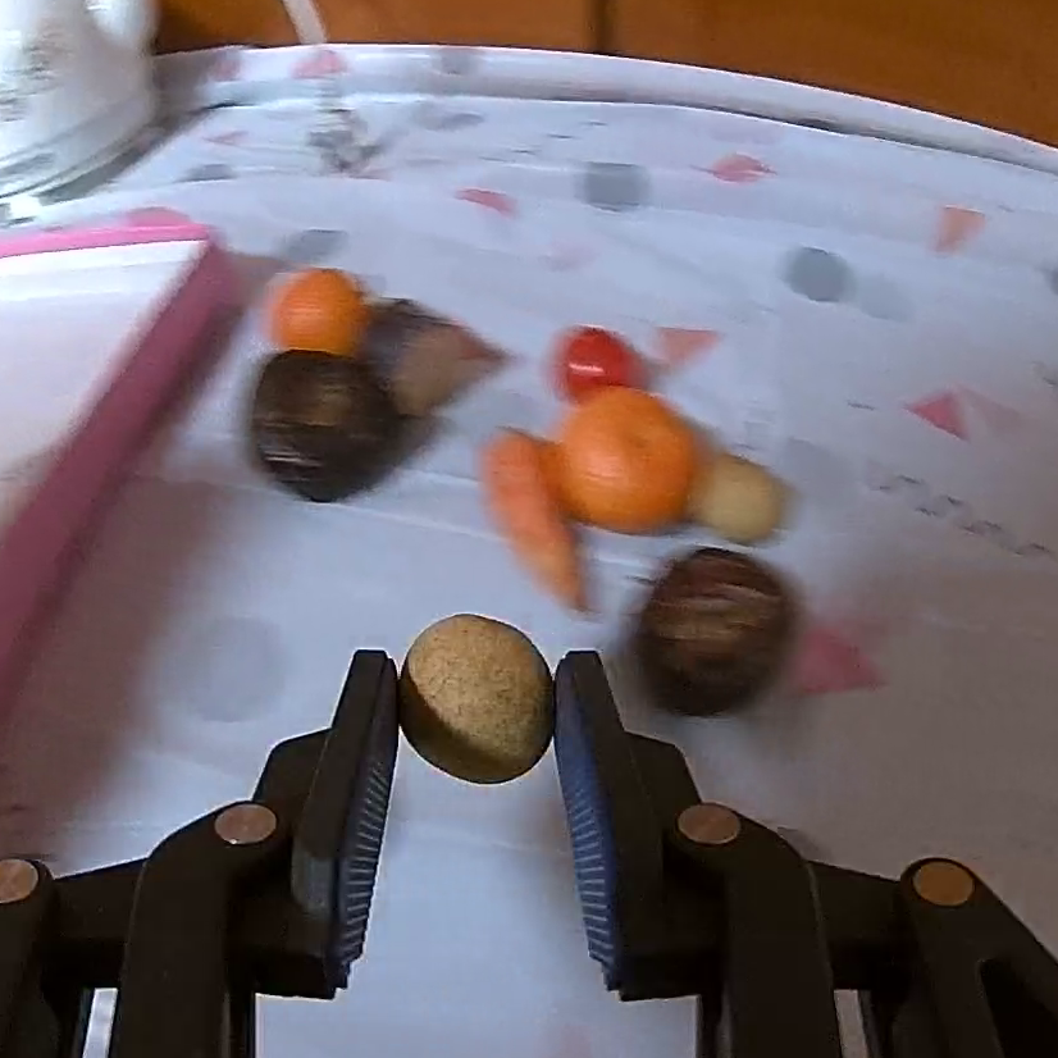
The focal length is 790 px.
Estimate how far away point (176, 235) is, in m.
0.300
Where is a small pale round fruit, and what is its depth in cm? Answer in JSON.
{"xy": [473, 692], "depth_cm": 11.1}
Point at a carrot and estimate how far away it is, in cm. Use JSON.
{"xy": [515, 473], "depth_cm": 21.8}
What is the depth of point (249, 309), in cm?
30.4
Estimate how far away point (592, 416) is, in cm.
21.2
